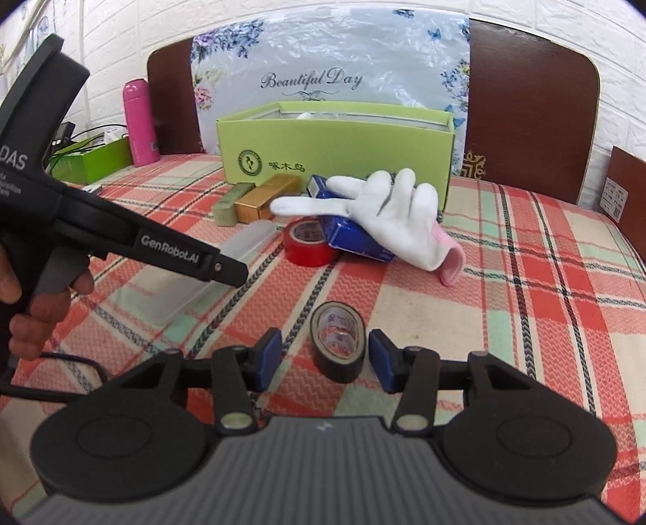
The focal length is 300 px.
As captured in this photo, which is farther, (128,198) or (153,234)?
(128,198)

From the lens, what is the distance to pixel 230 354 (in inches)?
3.46

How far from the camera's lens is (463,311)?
19.1 cm

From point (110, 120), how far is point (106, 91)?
92mm

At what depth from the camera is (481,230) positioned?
0.890 ft

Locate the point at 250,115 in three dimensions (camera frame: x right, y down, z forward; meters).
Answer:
(-0.104, -0.205, 0.379)

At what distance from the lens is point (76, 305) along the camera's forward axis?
19.4cm

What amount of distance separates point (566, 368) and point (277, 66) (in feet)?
1.704

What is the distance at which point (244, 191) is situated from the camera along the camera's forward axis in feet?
0.990

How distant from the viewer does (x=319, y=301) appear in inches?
7.94

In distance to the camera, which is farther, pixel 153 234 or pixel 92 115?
pixel 92 115

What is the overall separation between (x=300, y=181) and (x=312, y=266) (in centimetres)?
13.7

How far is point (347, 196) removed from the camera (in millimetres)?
242

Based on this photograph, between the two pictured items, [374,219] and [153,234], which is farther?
[374,219]

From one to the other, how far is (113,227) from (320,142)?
0.238 metres

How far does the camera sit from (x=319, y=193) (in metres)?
0.254

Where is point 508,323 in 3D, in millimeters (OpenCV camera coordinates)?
(128, 43, 178)
